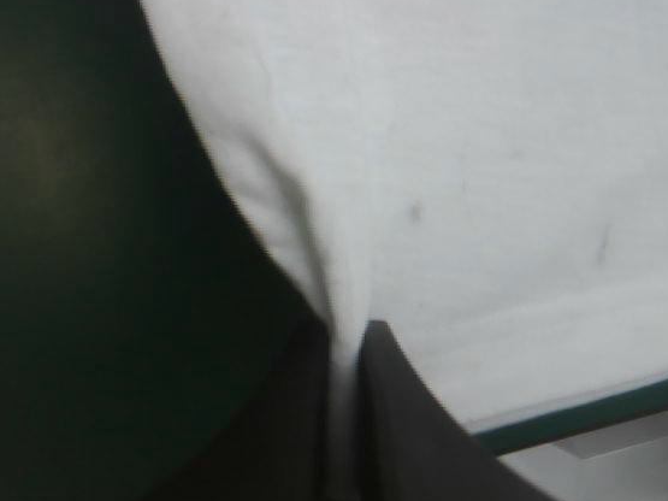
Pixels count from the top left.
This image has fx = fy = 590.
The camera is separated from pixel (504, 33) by 13.8 centimetres.
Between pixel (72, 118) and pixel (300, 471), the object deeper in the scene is pixel (72, 118).
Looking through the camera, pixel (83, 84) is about 12.7 centimetres away.
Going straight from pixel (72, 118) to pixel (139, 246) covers 3.2 centimetres.
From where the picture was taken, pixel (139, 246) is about 14.0 centimetres away.
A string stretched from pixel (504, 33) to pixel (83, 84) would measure 9.6 centimetres.
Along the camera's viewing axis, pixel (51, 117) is 12.8 centimetres out.
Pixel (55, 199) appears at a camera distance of 13.5 centimetres.
